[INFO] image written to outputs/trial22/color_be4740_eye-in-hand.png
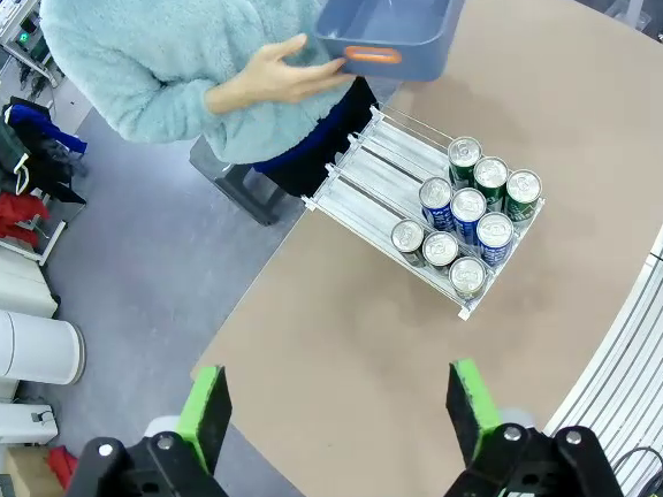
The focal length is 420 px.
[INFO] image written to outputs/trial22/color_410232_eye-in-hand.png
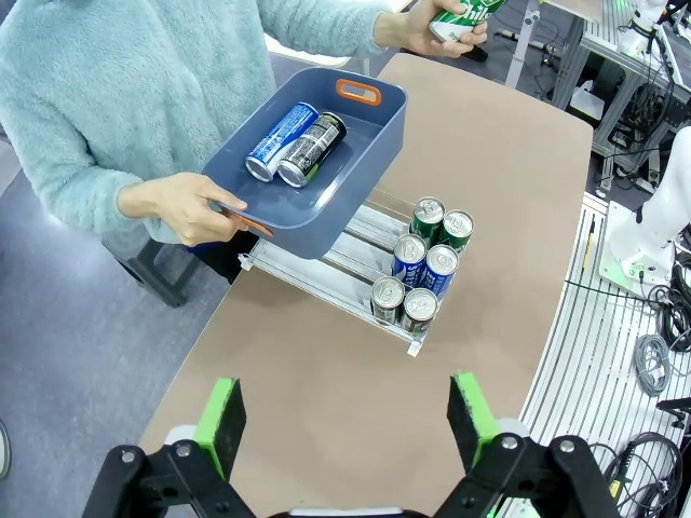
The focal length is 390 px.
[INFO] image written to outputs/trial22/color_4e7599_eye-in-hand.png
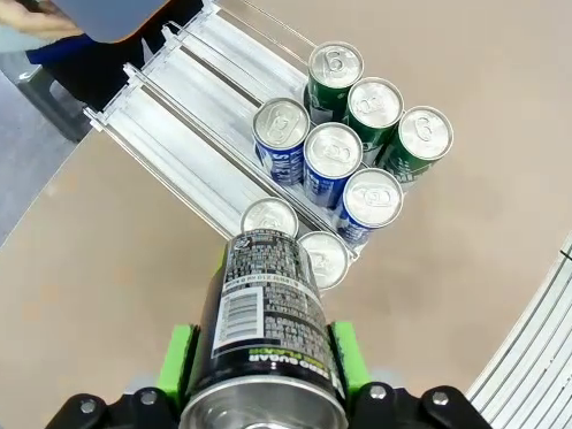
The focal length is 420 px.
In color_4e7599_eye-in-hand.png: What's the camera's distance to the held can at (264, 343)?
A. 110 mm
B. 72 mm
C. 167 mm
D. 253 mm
A
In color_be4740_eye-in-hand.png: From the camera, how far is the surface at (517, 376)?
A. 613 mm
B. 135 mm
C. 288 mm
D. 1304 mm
A
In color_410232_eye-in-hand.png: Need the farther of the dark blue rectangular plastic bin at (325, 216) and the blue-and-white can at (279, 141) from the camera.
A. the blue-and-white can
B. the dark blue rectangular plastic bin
A
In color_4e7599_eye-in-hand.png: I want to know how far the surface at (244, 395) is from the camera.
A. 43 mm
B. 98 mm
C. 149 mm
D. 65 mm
B
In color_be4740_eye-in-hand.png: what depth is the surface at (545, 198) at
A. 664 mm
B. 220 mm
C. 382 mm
A
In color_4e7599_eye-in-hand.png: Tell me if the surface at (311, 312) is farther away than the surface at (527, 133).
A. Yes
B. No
B
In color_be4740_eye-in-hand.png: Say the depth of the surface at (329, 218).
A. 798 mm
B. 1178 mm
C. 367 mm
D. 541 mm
A
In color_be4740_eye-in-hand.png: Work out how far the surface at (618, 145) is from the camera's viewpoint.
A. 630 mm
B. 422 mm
A
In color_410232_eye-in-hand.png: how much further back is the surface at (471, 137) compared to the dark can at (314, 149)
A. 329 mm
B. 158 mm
A
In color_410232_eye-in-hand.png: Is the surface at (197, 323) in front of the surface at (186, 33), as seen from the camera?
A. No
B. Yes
A
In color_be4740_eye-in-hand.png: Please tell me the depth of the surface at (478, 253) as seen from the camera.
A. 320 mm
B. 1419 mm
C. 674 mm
C
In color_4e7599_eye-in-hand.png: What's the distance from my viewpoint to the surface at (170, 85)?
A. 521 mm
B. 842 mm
A
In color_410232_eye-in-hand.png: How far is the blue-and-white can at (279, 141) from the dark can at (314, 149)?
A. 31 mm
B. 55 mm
B
